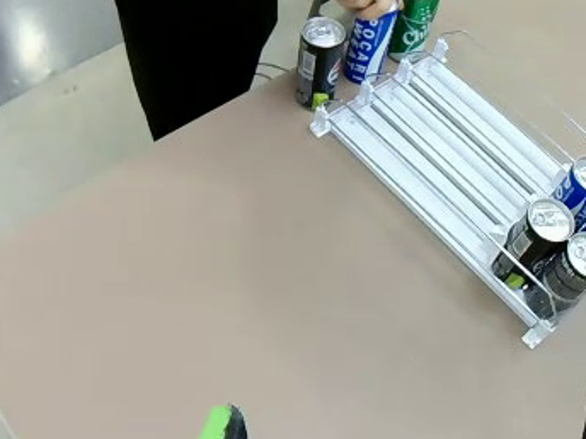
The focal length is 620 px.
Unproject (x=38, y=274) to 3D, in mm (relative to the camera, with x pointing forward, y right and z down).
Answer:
(639, -281, 60)

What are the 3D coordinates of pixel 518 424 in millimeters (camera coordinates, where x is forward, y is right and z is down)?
(596, 234, 219)

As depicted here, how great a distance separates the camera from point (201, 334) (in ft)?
2.042

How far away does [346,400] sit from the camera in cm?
59.9

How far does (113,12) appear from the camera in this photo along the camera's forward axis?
2.125 m

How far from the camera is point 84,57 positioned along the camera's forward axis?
78.67 inches

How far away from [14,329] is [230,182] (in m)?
0.295

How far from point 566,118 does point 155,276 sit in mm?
603

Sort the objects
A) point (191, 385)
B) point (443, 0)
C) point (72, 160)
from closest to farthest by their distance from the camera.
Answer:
point (191, 385), point (443, 0), point (72, 160)

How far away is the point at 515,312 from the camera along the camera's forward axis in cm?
66.1

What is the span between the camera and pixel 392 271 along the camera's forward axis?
67.5 centimetres

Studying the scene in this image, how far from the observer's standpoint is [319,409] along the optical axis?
0.592m

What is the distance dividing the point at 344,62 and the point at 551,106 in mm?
309

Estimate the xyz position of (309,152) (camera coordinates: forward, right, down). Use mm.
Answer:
(746, 19, -82)

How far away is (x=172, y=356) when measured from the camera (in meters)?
0.608

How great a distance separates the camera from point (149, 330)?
2.030ft

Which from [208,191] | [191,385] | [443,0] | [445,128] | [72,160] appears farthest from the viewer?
[72,160]

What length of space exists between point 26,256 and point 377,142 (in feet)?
1.442

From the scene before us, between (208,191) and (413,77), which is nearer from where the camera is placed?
(208,191)

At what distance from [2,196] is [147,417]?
53.18 inches

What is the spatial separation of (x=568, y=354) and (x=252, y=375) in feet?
1.157

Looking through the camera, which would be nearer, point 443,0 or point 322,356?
point 322,356

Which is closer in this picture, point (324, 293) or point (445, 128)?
point (324, 293)
